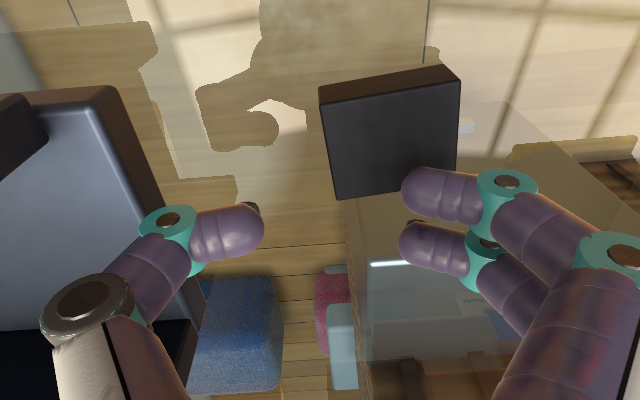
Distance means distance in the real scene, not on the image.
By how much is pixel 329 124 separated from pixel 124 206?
7.2 cm

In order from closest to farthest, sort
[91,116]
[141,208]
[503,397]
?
[503,397], [91,116], [141,208]

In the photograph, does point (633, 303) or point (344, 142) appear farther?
point (344, 142)

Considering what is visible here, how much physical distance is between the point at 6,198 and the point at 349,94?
11.3cm

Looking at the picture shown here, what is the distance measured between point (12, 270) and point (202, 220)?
0.092m

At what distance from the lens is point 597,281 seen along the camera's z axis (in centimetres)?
6.0

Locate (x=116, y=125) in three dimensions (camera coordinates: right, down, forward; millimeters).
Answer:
(-61, -22, 109)

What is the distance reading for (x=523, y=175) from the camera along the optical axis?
0.290 ft

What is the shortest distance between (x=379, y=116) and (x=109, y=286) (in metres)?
0.080

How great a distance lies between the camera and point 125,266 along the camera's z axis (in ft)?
0.275

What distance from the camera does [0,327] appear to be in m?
0.155

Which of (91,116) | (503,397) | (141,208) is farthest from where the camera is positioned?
(141,208)

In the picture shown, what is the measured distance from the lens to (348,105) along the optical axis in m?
0.102

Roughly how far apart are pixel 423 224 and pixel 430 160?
0.021 metres

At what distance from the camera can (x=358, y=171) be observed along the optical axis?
0.377 ft

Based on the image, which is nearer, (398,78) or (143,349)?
(143,349)

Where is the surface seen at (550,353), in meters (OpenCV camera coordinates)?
(0.033, 0.022, 0.051)

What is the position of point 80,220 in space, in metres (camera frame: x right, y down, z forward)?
(-0.081, 0.007, 0.121)

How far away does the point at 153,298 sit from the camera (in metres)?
0.084

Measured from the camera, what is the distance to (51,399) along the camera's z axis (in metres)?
0.130

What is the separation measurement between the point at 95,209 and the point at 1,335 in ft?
0.293

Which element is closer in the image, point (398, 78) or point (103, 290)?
point (103, 290)

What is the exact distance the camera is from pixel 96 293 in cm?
7.6
